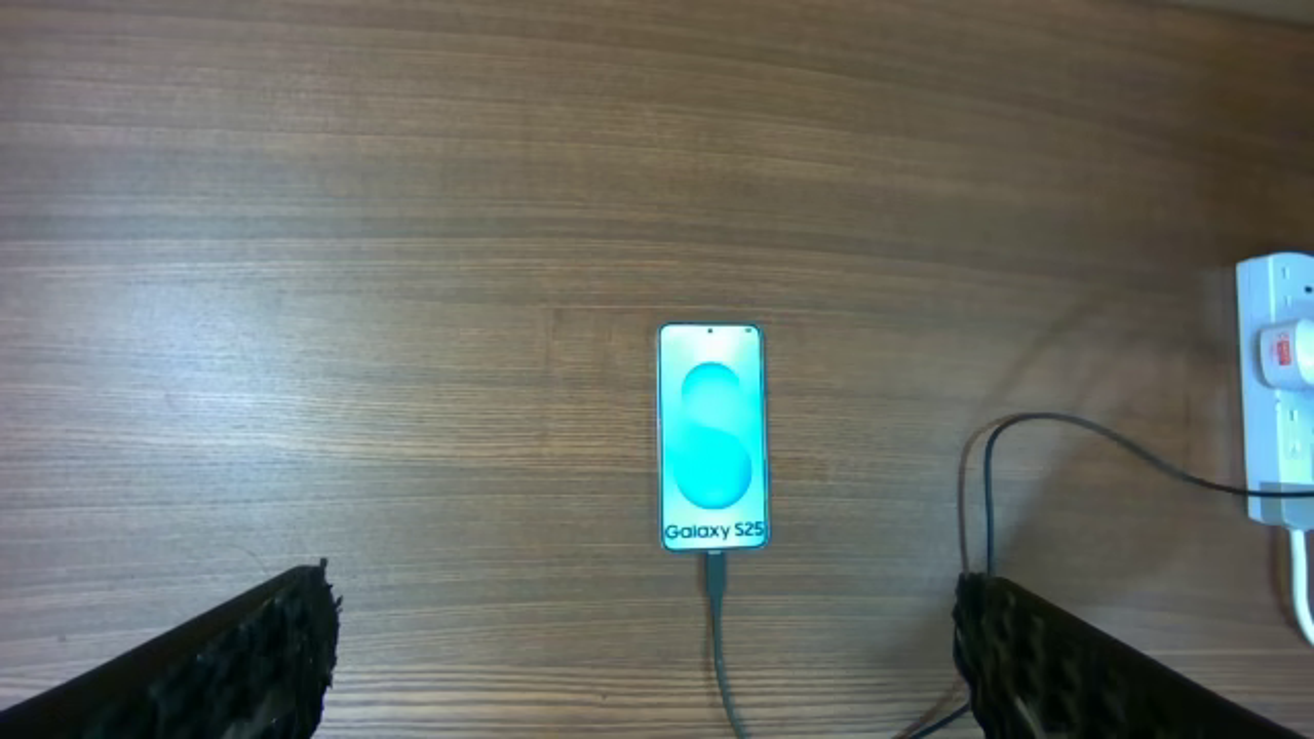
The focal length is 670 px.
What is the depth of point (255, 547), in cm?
38.7
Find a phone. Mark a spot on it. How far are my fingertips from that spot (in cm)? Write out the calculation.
Where the fingertips would meet: pixel (651, 606), depth ~ 9.5 cm
Phone: pixel (709, 356), depth ~ 43.6 cm
Forward = object depth - fingertip depth = 43.6 - 9.5 = 34.1 cm
Right of the fingertips ~ 3.4 cm
Down from the fingertips ~ -4.4 cm
Distance = sqrt(forward**2 + right**2 + down**2) = sqrt(34.1**2 + 3.4**2 + (-4.4)**2) = 34.6 cm
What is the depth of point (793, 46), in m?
0.48
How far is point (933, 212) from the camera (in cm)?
48.6
